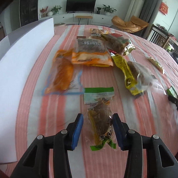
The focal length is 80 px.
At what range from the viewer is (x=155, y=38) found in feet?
4.365

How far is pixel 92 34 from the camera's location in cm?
30.4

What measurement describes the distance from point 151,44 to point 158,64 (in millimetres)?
356

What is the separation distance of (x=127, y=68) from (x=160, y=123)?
0.160m

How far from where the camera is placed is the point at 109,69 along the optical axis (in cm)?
21.0

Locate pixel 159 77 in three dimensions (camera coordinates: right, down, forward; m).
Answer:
(0.251, -0.046, 0.225)

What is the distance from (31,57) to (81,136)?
228 mm

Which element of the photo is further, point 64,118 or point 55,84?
point 55,84

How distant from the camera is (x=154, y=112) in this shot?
0.490ft

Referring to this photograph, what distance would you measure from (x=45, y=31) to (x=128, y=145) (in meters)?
0.365

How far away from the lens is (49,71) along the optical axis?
0.191 metres

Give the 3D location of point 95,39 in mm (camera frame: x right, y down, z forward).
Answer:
(15, -153, 227)

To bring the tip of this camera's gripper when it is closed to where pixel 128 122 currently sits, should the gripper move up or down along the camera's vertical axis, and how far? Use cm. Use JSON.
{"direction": "down", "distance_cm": 2.0}

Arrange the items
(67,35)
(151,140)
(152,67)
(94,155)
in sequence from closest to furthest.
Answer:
(151,140), (94,155), (152,67), (67,35)

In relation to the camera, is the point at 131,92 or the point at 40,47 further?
the point at 40,47

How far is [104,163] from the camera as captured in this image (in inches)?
3.74

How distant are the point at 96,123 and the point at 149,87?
5.55 inches

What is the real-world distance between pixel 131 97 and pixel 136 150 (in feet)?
0.451

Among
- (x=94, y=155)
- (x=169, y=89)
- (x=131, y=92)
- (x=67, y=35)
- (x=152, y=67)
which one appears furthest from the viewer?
(x=67, y=35)

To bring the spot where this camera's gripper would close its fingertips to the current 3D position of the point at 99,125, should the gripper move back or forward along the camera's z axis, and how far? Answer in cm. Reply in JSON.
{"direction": "back", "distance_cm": 2.2}

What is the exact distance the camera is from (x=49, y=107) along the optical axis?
14.2cm

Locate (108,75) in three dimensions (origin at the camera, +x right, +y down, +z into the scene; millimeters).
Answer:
(47, -33, 197)

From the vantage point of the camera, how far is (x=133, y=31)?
1.318 m

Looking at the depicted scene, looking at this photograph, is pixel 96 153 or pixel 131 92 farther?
pixel 131 92

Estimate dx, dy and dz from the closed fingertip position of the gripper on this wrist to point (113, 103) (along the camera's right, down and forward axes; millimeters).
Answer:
(35, -15, 30)

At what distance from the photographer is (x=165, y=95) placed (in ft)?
0.596

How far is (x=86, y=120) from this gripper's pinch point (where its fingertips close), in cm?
2.3
